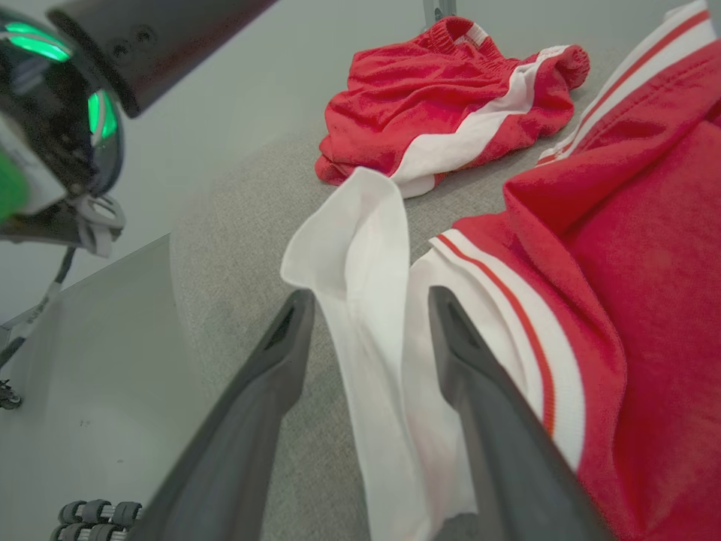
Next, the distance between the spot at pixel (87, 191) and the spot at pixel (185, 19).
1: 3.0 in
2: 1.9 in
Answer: 2: 1.9 in
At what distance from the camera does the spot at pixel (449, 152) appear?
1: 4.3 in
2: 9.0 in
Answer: 2: 9.0 in
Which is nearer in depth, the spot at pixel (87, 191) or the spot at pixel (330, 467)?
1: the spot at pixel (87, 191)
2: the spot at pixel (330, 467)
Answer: 1: the spot at pixel (87, 191)
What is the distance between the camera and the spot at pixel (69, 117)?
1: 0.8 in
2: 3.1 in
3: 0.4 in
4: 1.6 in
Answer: 2: 3.1 in
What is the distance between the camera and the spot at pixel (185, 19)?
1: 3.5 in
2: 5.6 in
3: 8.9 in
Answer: 1: 3.5 in
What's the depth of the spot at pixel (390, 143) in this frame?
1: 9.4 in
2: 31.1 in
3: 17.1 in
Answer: 1: 9.4 in
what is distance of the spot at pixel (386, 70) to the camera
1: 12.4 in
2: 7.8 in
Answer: 1: 12.4 in
